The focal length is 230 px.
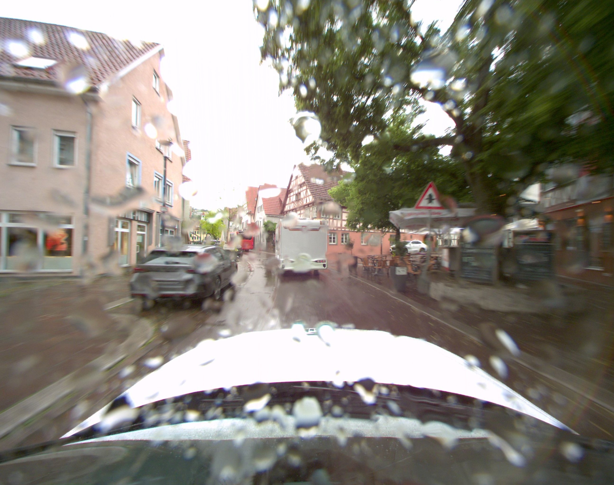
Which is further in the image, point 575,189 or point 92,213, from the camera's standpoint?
point 575,189

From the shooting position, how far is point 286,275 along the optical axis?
1038 centimetres

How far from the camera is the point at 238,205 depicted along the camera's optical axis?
18138 millimetres

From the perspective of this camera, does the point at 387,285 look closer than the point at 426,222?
Yes

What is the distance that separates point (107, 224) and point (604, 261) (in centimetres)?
1779

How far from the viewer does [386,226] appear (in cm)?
1413

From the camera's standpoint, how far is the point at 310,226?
34.4 feet

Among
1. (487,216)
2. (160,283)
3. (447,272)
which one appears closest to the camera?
(160,283)

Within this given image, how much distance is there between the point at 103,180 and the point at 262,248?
30789mm

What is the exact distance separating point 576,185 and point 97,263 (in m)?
18.5

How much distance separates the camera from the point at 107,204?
28.5 ft

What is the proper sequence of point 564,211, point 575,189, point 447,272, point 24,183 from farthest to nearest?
1. point 564,211
2. point 575,189
3. point 24,183
4. point 447,272

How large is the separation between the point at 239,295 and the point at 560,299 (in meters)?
7.38

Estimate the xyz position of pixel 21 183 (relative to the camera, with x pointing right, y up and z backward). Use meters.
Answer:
(-9.70, 1.92, -7.69)

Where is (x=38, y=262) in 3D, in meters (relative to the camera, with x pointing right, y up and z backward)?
(-9.36, -0.74, -7.88)

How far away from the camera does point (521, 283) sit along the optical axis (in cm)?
516

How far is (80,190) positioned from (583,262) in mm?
18639

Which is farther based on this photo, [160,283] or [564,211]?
[564,211]

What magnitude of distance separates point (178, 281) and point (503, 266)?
26.4ft

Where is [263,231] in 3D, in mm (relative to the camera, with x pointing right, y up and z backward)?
(-7407, 1566, -35824)

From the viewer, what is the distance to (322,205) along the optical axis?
76.0 ft

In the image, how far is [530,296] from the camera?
4661 mm

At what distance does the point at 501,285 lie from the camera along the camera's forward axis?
197 inches
